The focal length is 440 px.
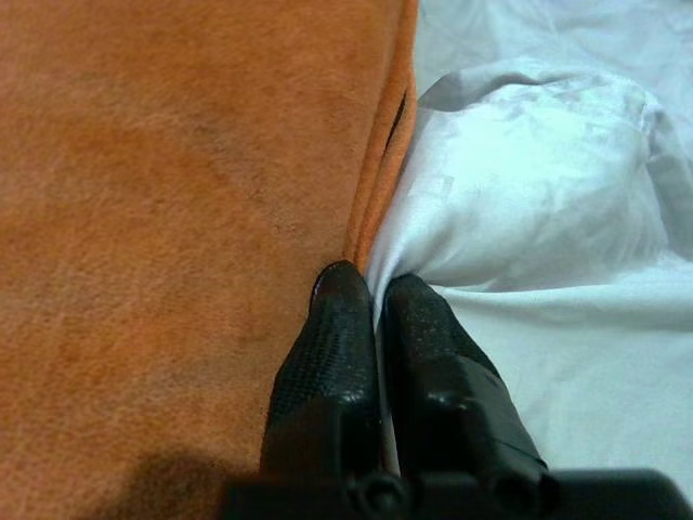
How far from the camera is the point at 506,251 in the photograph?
0.352 ft

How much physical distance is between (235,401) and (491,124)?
0.322 feet

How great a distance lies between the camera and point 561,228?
0.11 m

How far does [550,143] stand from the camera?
0.12 m

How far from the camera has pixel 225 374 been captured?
0.07 metres

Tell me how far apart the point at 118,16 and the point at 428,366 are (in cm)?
8.4

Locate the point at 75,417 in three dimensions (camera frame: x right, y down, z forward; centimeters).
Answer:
(-4.0, 2.4, 6.4)

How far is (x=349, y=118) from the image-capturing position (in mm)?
99

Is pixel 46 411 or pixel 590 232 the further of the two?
pixel 590 232

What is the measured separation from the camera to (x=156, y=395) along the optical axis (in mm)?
68

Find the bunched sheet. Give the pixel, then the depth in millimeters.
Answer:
[520,183], 110 millimeters

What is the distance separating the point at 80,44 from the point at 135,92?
1.3cm

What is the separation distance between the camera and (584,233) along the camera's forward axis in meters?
0.12

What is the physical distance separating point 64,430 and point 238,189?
4.8cm

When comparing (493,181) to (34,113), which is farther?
(493,181)

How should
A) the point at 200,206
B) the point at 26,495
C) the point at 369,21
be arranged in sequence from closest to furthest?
the point at 26,495
the point at 200,206
the point at 369,21

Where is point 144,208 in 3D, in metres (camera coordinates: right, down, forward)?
(-0.034, -0.008, 0.075)

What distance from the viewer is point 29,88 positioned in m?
0.07
